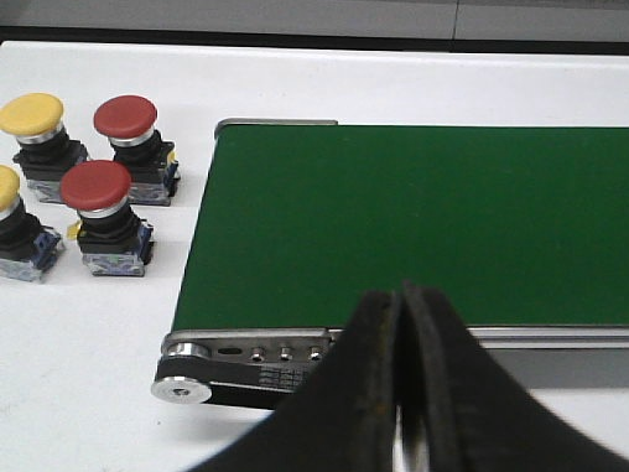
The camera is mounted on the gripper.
distance camera the red button at [94, 185]
I need it in centimetres.
Answer: roughly 35.0 centimeters
fingertips—the yellow button at [31, 114] distance in centimetres?
Answer: roughly 36.4 centimeters
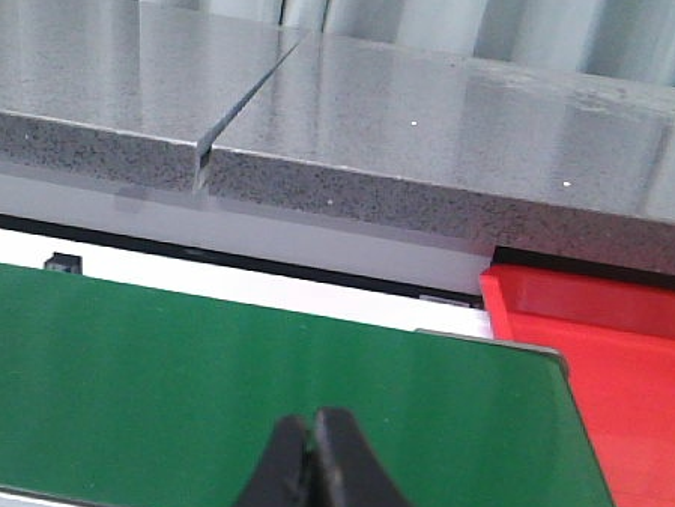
distance camera the green conveyor belt
I need it in centimetres.
Answer: roughly 29.8 centimeters
